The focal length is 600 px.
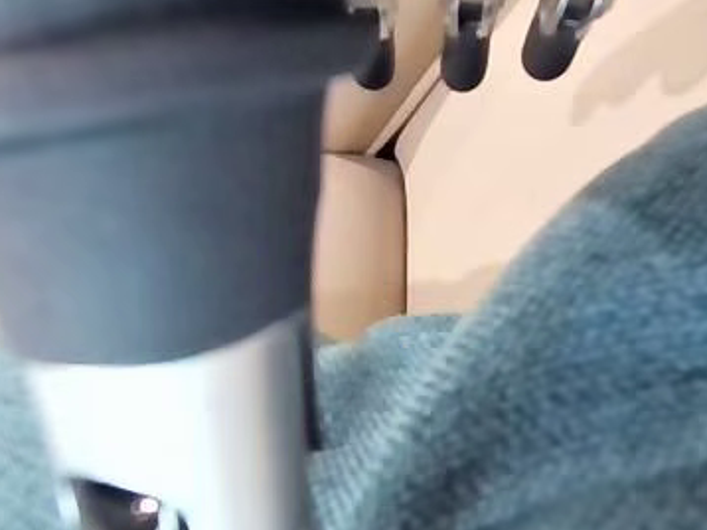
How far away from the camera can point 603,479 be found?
0.08 metres

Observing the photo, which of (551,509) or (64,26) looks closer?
(64,26)

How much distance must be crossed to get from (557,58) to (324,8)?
0.11 metres

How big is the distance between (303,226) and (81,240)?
2.0cm

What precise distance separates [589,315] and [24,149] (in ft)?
0.24

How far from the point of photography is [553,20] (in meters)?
0.13

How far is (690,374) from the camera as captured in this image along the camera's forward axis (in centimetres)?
8.6

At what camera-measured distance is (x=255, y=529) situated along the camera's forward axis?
0.209ft

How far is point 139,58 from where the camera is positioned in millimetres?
45

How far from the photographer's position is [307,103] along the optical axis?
0.06 m

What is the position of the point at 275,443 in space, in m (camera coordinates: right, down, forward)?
(-0.008, 0.018, 0.063)

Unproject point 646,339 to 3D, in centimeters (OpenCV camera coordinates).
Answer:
(4.3, 1.1, 8.7)

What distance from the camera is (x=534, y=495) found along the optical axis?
3.20 inches

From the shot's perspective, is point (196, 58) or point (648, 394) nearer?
point (196, 58)

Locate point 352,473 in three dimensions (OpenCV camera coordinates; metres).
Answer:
(0.000, 0.029, 0.087)

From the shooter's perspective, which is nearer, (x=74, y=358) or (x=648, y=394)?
(x=74, y=358)

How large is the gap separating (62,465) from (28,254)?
0.02 metres

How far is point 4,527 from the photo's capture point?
0.10m

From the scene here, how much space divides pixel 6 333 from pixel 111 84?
0.03 metres

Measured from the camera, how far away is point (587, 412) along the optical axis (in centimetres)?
8.5
